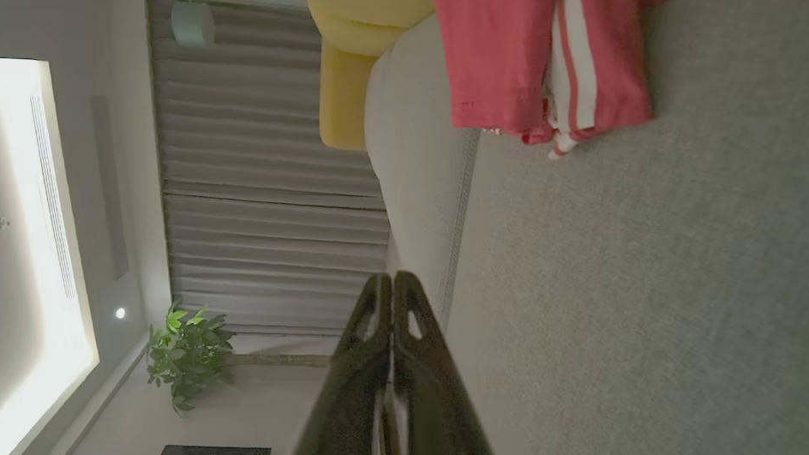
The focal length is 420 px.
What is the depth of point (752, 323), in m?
0.12
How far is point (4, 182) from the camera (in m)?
2.28
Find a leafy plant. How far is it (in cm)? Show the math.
Pixel: (191, 341)
Edge pixels: (187, 412), (190, 317)
Size in the image = sqrt((190 - 187)**2 + (412 - 317)**2) = 95 px
Actual size ~ 72.9 cm
Depth = focal length * actual size / size in the image = 420 * 72.9 / 95 = 322.3 cm
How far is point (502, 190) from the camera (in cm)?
29.4
